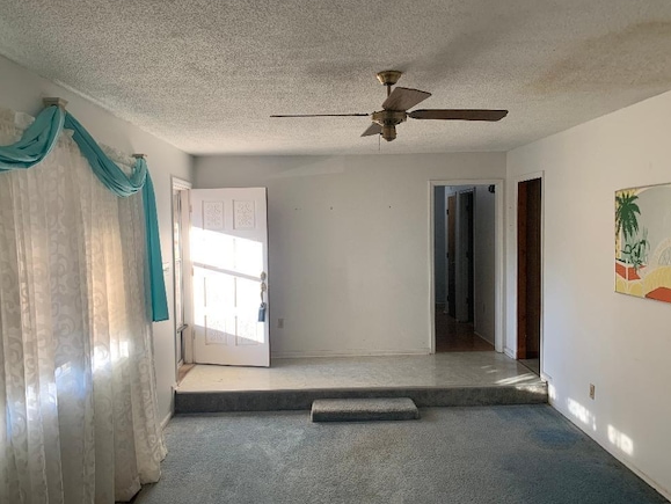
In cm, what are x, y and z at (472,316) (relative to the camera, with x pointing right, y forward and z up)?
(203, 739, -96)

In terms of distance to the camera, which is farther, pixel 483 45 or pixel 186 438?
pixel 186 438

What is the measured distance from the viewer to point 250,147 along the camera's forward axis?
4892 millimetres

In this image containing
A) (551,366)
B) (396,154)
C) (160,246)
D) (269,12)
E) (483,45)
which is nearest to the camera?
(269,12)

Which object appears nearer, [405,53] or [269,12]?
[269,12]

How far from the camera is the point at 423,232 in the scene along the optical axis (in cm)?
563

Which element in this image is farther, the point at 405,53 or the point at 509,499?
the point at 509,499

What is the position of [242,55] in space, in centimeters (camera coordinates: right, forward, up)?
(-42, 225, 89)

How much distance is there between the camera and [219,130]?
3.98 m

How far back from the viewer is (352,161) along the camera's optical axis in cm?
558

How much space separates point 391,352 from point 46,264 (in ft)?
13.1

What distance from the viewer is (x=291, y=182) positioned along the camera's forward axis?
5563 millimetres

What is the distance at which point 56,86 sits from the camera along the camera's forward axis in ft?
8.59

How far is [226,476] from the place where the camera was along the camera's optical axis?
3333mm

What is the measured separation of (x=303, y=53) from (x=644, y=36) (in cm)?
145

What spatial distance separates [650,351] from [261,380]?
3.21 m

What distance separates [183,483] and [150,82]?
2.50 metres

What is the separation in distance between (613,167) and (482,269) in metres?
3.00

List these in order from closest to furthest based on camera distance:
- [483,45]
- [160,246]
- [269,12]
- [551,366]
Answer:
[269,12], [483,45], [160,246], [551,366]

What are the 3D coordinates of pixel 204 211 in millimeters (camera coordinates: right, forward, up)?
(-1379, 5233, 427)

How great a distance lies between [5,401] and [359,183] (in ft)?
13.8

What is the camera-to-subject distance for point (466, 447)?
3.70m

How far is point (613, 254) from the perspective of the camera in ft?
11.6
